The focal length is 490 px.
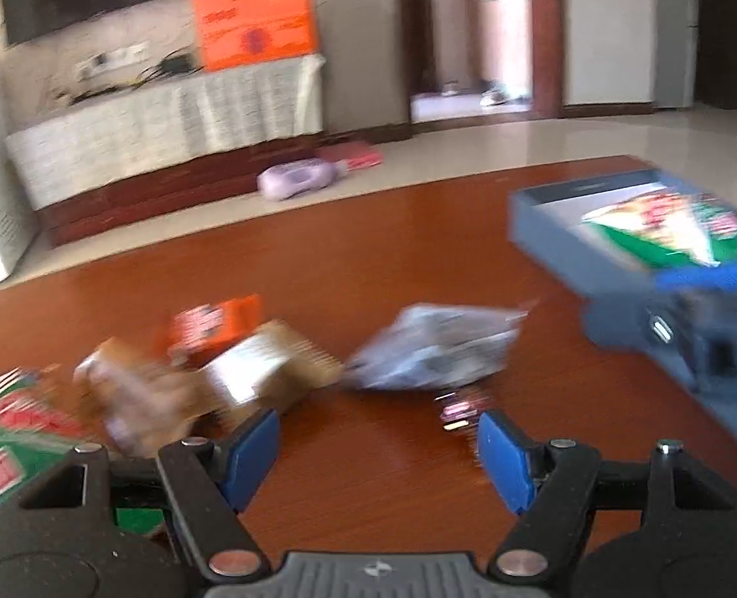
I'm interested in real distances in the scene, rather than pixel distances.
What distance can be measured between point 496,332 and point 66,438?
0.200 meters

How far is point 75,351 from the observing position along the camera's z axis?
30.9 cm

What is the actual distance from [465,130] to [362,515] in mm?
2460

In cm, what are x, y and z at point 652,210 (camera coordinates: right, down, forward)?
(18.1, -5.7, 26.7)

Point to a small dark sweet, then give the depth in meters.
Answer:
[463, 408], 0.229 meters

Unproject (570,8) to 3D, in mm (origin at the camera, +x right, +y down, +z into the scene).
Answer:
(1128, -1643, 2193)

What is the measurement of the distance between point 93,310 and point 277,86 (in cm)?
152.1

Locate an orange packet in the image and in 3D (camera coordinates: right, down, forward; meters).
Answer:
[213,320], at (-0.094, 0.013, 0.282)

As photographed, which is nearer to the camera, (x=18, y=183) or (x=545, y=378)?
(x=545, y=378)

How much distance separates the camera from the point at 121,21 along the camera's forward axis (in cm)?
164.6

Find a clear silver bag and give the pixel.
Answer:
[440, 346]

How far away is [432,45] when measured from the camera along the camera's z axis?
329.5 cm

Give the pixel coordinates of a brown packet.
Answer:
[258, 371]

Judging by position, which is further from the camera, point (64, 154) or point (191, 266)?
point (64, 154)

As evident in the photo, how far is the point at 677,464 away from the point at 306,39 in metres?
1.829

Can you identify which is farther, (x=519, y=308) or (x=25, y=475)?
(x=519, y=308)

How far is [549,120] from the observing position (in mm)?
2522

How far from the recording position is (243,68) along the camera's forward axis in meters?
1.572

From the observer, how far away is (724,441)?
0.190 m

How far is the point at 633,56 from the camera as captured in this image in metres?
2.468

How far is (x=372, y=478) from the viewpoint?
0.681ft
